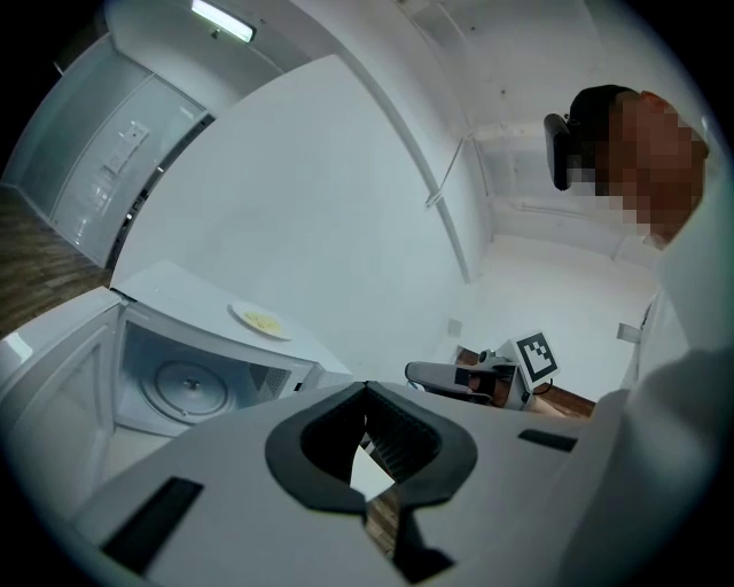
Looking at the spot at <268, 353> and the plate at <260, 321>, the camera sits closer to the spot at <268, 353>.
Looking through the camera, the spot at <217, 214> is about 41.2 centimeters away.
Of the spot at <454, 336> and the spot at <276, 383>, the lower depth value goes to the spot at <276, 383>.
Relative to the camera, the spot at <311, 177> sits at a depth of 56.7 centimeters.
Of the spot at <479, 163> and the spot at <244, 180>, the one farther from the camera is the spot at <479, 163>.
